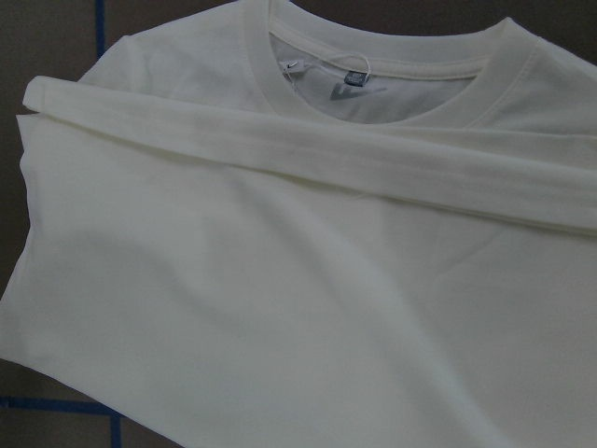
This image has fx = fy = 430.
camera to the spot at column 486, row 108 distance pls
About 0.272 m from the camera.
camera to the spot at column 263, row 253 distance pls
About 0.316 m from the camera.
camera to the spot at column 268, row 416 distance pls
About 0.305 m from the camera.
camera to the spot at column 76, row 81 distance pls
About 0.375 m from the camera.
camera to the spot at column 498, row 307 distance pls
About 0.266 m from the camera.
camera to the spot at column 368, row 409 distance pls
About 0.285 m from the camera.
